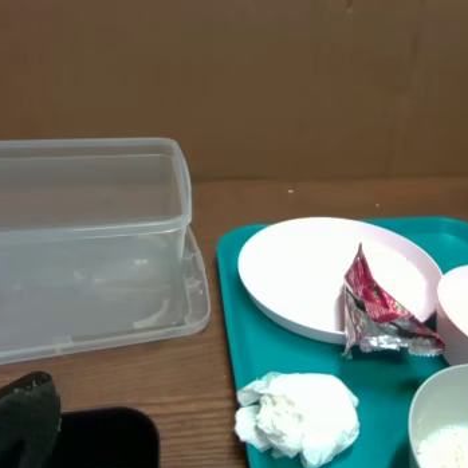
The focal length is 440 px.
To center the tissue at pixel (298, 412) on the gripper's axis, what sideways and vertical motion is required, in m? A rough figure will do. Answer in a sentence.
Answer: Move the gripper 0.02 meters to the right and 0.12 meters down.
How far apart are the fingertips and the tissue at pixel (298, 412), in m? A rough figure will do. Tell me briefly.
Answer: Around 0.17 meters, I'd say.
